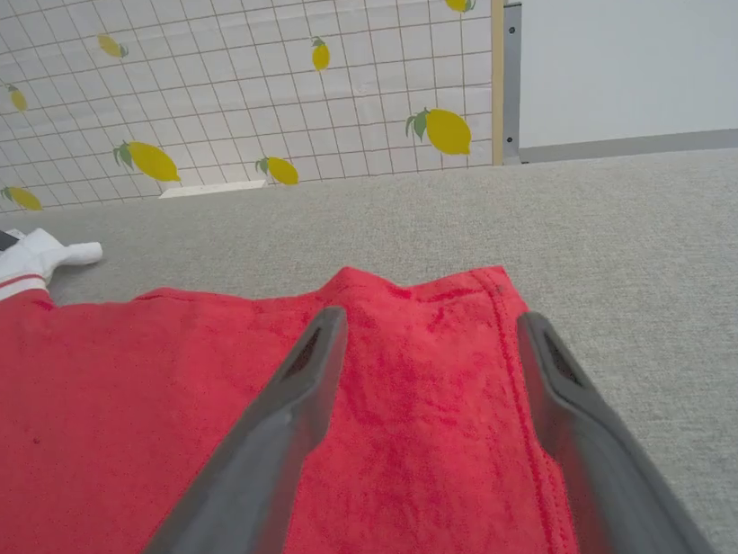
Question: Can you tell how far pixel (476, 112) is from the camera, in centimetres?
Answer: 78.8cm

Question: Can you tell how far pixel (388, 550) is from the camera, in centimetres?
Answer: 13.7cm

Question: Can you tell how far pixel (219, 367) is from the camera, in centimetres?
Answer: 20.9cm

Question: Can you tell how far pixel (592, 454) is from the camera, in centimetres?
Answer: 6.8cm

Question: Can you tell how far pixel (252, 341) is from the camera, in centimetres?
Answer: 22.0cm

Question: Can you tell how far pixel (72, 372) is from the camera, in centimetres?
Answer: 22.6cm

